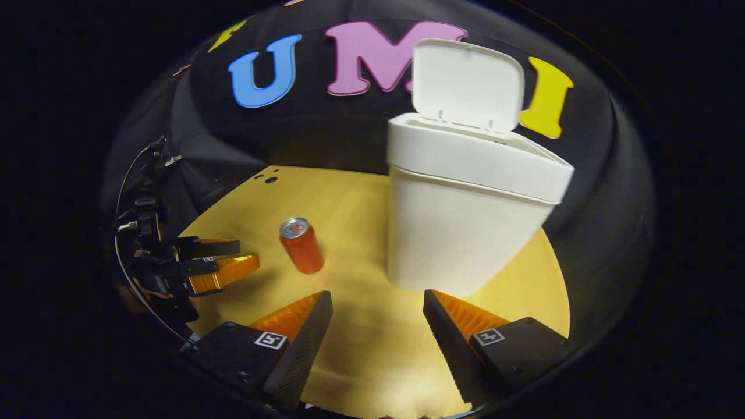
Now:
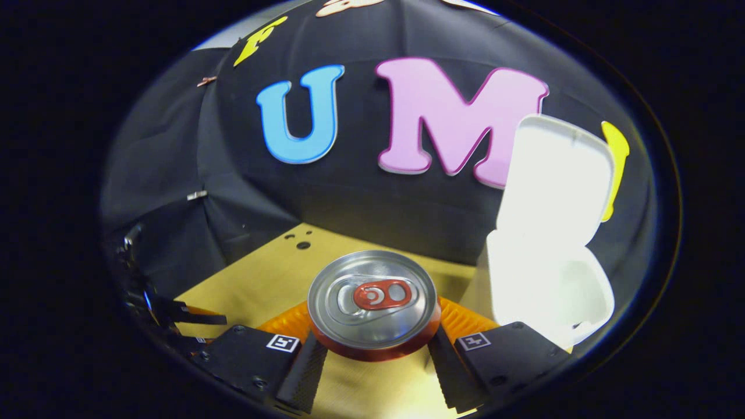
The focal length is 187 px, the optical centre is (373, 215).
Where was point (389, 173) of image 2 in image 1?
[337, 97]
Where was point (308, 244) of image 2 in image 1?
[276, 178]
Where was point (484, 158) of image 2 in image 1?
[412, 79]
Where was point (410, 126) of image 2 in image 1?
[351, 64]
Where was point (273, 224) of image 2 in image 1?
[243, 173]
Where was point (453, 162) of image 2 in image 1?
[387, 82]
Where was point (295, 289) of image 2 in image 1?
[264, 213]
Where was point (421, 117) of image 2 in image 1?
[359, 57]
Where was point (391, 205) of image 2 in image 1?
[341, 128]
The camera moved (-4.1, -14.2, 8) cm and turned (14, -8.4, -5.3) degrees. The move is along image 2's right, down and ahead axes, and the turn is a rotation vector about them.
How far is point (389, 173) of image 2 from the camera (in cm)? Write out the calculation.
Match in image 1: (337, 97)
Lens distortion: too large to triangulate
Depth by eye ≈ 42.0 cm
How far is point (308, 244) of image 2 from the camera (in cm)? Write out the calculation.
Match in image 1: (276, 178)
Lens distortion: too large to triangulate
Depth by eye ≈ 64.9 cm
